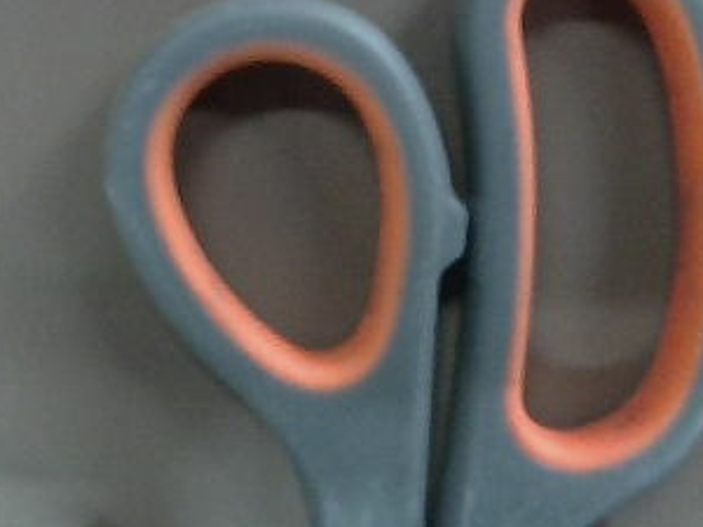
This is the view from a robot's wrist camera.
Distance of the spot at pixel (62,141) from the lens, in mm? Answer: Around 135 millimetres
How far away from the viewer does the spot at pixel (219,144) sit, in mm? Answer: Around 138 millimetres
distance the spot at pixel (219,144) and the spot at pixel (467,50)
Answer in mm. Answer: Around 33 millimetres
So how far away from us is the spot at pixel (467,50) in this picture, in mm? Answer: Around 136 millimetres
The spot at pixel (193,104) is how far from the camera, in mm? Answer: Around 136 millimetres
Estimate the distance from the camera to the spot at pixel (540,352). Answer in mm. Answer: Around 148 millimetres
